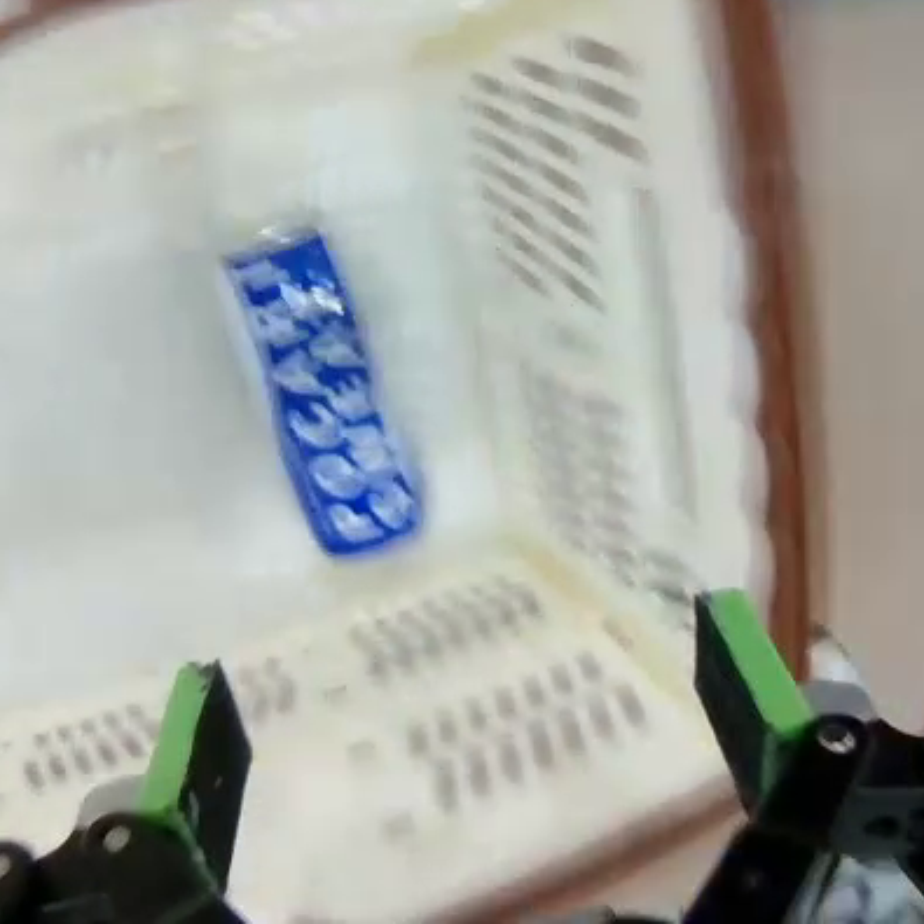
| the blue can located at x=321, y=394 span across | 3.7 centimeters. |
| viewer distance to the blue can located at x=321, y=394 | 28.9 centimeters. |
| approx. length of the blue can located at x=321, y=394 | 11.8 centimeters. |
